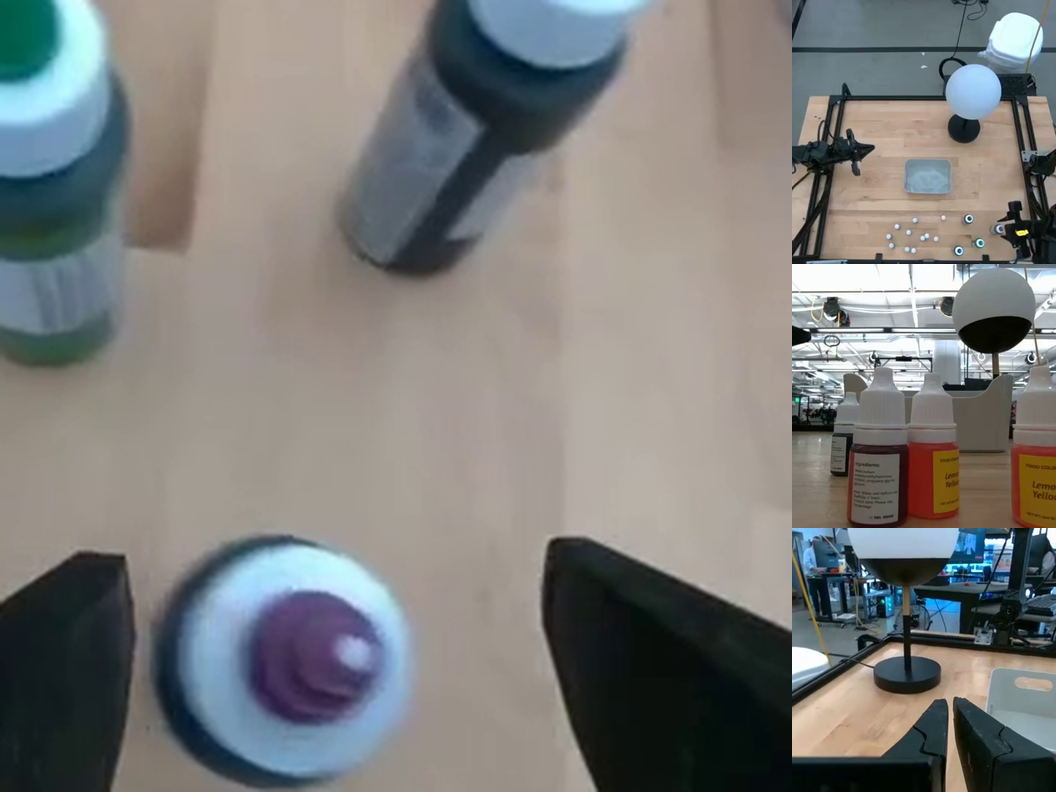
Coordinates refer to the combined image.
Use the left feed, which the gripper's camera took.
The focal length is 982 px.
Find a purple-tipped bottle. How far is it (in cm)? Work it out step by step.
Location: (289, 653)
Edges: (284, 539), (284, 788)
Span in pixels = 788 - 539 = 249 px
True span ≈ 3.0 cm
Distance from the camera = focal length * true span / span in pixels = 982 * 3.0 / 249 = 11.8 cm
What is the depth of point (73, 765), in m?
0.08
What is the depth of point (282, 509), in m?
0.22
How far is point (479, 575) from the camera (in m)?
0.22
